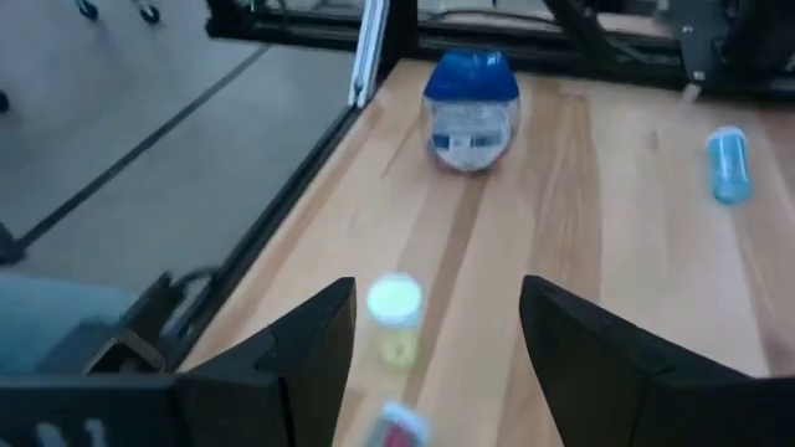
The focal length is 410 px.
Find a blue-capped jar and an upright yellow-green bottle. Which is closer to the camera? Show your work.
Blue-capped jar: pixel (467, 106), depth ~ 29.2 cm
Upright yellow-green bottle: pixel (394, 317), depth ~ 18.5 cm
Depths: 18.5 < 29.2
Closer: upright yellow-green bottle
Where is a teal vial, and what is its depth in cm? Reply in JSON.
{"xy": [727, 162], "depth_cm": 30.8}
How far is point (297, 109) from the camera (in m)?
1.885
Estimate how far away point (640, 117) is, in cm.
38.0
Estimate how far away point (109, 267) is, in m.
1.318
